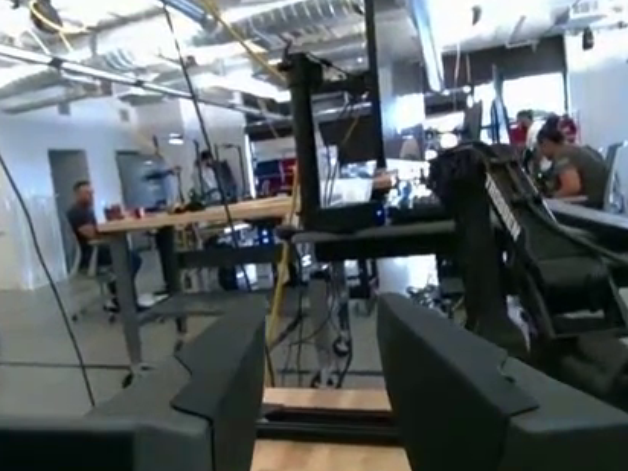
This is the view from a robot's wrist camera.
Question: what is distance of the spot at pixel (509, 5) to the camera
Give it in m. Roughly is fine.
Answer: 5.0

Question: Of the two, the spot at pixel (57, 206) and the spot at pixel (319, 380), which one is farther back?
Answer: spot at pixel (57, 206)

Question: Give the depth of the spot at pixel (330, 311) relative to the camera. Give it in m. Roughly is fine.
Answer: 2.7

Question: Measure the straight-line distance from the spot at pixel (319, 380) to the spot at pixel (330, 311). Give it in m. Roughly is fine.
Answer: 0.4

Question: Which lies at a shorter distance from the camera: the spot at pixel (490, 217) or the spot at pixel (461, 38)?
Answer: spot at pixel (490, 217)

